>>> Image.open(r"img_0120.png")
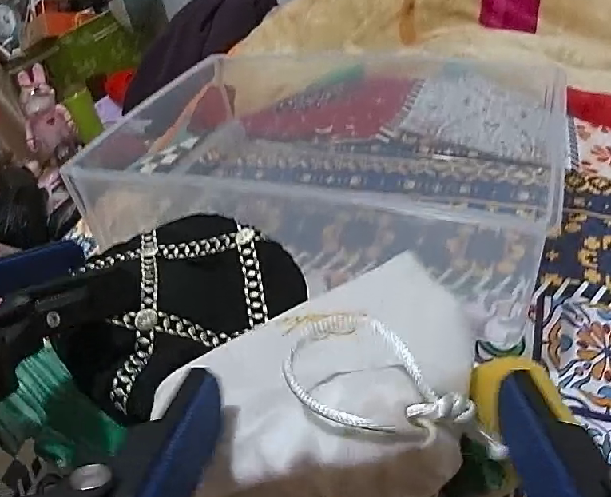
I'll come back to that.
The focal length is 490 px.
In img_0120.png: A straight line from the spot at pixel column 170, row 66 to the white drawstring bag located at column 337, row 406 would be 34.5 in long.
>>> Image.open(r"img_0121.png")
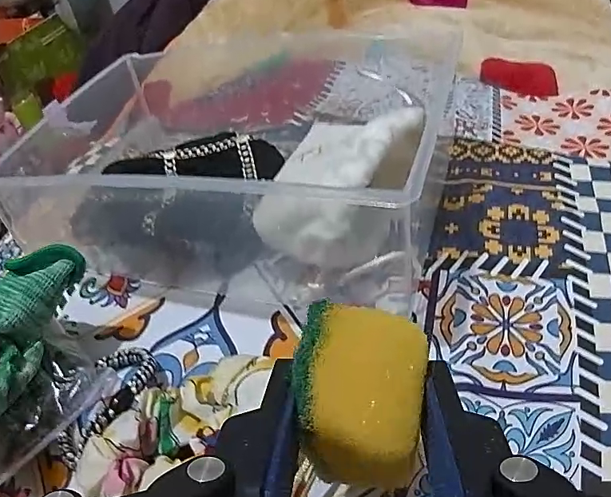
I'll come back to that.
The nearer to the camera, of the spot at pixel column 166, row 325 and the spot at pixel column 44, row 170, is the spot at pixel column 166, row 325.
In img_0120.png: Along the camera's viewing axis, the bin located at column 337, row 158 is 13.8 in out.
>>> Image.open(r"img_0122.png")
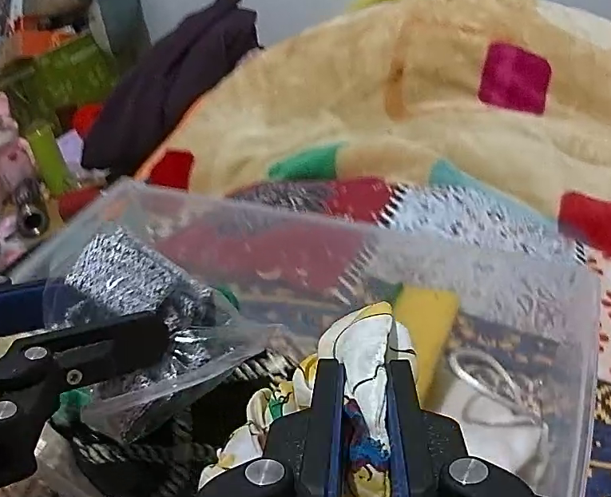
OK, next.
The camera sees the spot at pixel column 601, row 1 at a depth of 41.2 in.
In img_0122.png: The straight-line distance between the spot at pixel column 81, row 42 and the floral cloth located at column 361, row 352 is 67.3 in.
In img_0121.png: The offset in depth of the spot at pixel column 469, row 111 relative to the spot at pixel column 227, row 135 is 3.8 in.
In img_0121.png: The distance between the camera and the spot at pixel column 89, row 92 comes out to 12.6 in.
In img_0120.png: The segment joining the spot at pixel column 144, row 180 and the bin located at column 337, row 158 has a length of 6.3 in.
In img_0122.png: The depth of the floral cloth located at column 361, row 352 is 4.9 in.
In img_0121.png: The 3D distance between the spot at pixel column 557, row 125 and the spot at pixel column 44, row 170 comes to 16.2 in.
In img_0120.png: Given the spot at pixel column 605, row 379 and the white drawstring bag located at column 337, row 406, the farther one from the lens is the spot at pixel column 605, row 379.
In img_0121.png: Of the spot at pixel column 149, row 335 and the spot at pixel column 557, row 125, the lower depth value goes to the spot at pixel column 149, row 335.
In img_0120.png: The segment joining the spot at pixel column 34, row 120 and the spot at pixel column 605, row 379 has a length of 49.5 in.
